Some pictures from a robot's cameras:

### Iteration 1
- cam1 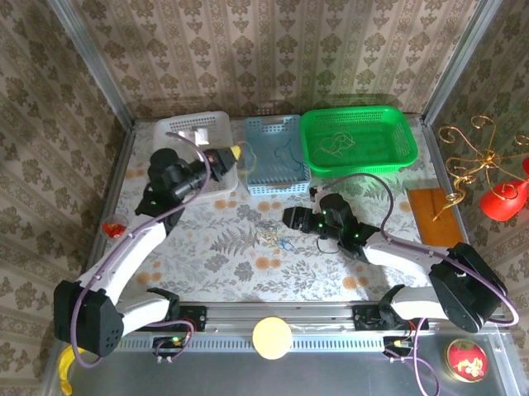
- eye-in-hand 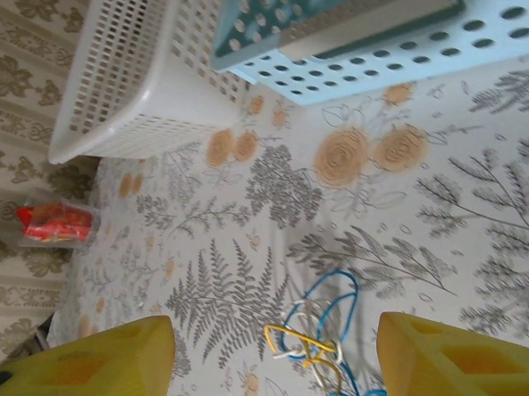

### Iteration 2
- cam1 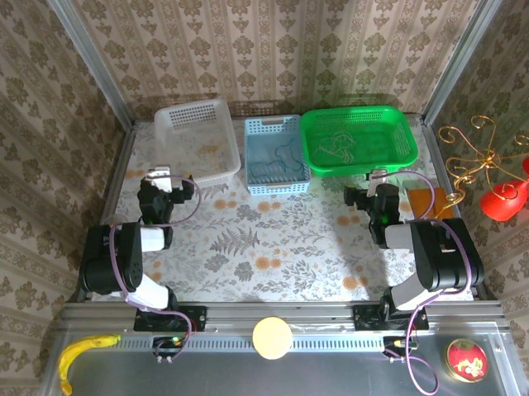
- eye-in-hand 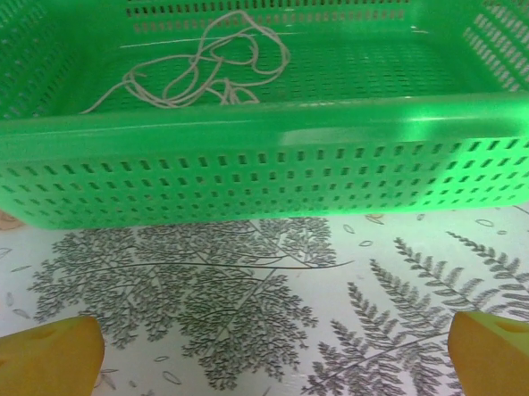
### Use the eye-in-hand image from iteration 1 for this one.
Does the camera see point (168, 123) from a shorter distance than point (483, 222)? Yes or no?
No.

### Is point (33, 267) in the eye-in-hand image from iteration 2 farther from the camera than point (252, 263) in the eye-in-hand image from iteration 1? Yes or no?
No.

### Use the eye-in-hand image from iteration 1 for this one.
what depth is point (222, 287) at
0.287m.

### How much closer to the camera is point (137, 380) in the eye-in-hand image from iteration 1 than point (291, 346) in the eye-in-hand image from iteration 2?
0.082m.

